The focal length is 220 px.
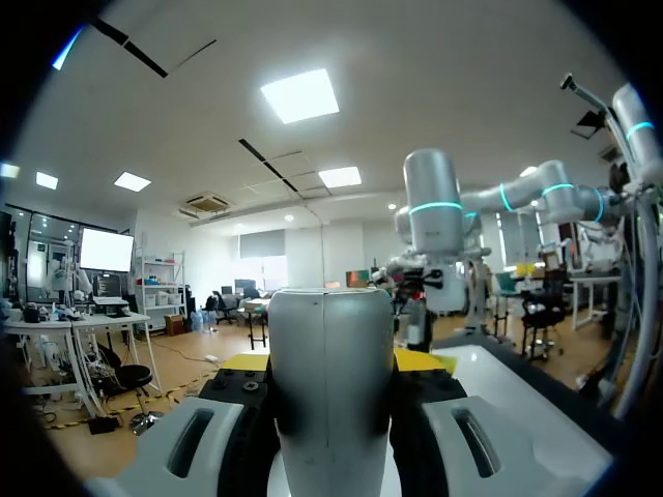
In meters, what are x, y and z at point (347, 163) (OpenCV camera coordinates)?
(0.153, -1.339, 2.952)

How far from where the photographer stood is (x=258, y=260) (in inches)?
203.96

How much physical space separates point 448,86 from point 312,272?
441.9 cm

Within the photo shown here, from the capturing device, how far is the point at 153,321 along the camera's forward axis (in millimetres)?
3051

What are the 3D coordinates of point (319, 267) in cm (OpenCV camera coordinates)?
(-39.5, 26.2, 499.7)

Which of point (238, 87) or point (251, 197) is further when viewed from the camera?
point (251, 197)

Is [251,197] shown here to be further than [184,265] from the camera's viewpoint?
No

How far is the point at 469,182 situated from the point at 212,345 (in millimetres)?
5357

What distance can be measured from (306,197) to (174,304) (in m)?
3.536

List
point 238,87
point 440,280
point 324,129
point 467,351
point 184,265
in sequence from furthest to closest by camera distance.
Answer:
point 184,265, point 324,129, point 238,87, point 467,351, point 440,280

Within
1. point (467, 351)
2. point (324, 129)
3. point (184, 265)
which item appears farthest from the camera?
point (184, 265)

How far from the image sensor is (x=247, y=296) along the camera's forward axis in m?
4.705

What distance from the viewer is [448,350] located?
1.998 feet

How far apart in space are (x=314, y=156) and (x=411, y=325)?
2.810 metres

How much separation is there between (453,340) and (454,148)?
2.774m

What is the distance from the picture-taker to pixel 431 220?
326mm

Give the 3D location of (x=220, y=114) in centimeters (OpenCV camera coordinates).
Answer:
(-114.5, -139.3, 159.2)

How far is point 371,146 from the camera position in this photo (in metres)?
2.533

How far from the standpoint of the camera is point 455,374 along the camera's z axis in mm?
432

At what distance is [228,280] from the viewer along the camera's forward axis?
17.775 feet

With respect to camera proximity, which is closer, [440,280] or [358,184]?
[440,280]

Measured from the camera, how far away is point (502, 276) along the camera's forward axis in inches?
79.05

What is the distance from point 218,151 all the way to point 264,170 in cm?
81.3
